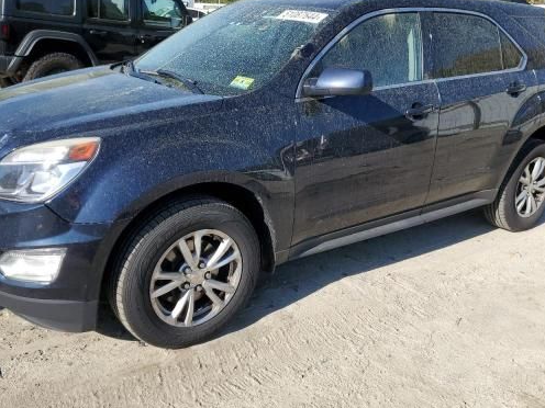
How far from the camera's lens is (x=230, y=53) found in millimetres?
3414

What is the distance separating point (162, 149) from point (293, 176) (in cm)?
75

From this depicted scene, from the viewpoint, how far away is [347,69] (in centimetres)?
306

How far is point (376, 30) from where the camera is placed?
348cm

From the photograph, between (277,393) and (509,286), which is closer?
(277,393)

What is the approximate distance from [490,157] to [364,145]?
4.28ft

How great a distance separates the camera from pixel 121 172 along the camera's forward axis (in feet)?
8.44

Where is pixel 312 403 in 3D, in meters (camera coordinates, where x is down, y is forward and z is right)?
(0.90, 2.70, 0.18)

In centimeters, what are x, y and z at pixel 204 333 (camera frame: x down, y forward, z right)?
(67, 304, -35)

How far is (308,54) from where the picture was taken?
10.4 feet

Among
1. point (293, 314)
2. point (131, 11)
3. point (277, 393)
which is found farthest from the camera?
point (131, 11)

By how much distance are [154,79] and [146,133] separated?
32.5 inches

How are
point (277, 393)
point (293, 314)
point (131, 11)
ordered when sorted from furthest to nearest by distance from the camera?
1. point (131, 11)
2. point (293, 314)
3. point (277, 393)

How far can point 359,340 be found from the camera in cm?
320

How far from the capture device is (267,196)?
303 cm

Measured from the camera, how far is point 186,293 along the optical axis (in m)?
2.92

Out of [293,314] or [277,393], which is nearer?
[277,393]

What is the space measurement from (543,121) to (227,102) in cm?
278

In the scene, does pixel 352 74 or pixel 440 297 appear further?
pixel 440 297

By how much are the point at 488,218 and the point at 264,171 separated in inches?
101

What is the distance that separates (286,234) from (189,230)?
617 millimetres

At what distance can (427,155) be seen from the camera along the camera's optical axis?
146 inches

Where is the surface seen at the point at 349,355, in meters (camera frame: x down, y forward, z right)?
(0.78, 3.07, 0.40)
